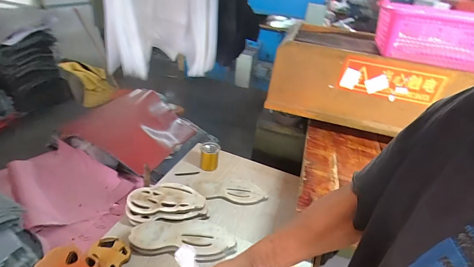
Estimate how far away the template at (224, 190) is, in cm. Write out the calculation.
Opposite edges: (191, 185), (268, 198)
Real size ≈ 27.8 cm
Size in the image = √((268 - 191)² + (198 - 185)²) = 78 px
Focal length ≈ 260 px
Depth = focal length × real size / size in the image = 260 × 27.8 / 78 = 92.7 cm
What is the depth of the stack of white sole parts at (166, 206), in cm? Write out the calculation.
Opposite edges: (125, 205), (206, 199)
Real size ≈ 25.1 cm
Size in the image = √((206 - 125)² + (205 - 199)²) = 81 px
Depth = focal length × real size / size in the image = 260 × 25.1 / 81 = 80.6 cm
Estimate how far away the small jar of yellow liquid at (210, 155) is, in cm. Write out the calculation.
Opposite edges: (210, 142), (210, 171)
Real size ≈ 11.6 cm
Size in the image = 171 - 142 = 29 px
Depth = focal length × real size / size in the image = 260 × 11.6 / 29 = 104.0 cm
